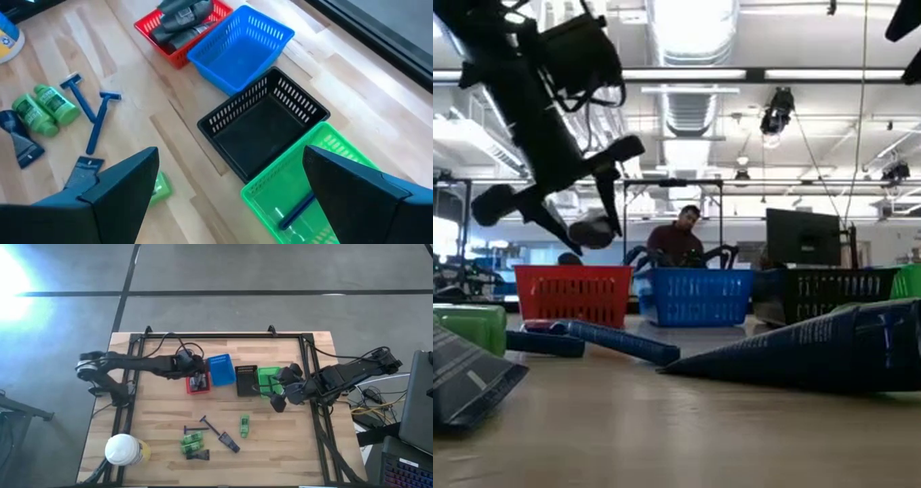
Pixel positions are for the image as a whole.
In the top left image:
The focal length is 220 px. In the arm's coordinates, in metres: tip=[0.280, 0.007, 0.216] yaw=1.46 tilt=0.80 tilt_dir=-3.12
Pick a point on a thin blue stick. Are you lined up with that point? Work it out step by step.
Thin blue stick: pixel (298, 210)
Going straight down, the gripper lands at: (244, 197)
Gap right in the image ≈ 0.071 m
Gap up in the image ≈ -0.013 m
Image right, in the arm's axes = (cos(yaw), sin(yaw)) = (cos(1.46), sin(1.46)) = (0.111, 0.994)
Image up, in the arm's axes = (-sin(yaw), cos(yaw)) = (-0.994, 0.111)
Move = gap right · image right + gap up · image up = 0.071 · (0.111, 0.994) + (-0.013) · (-0.994, 0.111) = (0.021, 0.069) m
New position = tip + move = (0.280, 0.007) + (0.021, 0.069) = (0.301, 0.076) m
Distance to move = √(0.021² + 0.069²) = 0.072 m
Lined up (within 0.02 m)? 0.072 ≥ 0.02, so no
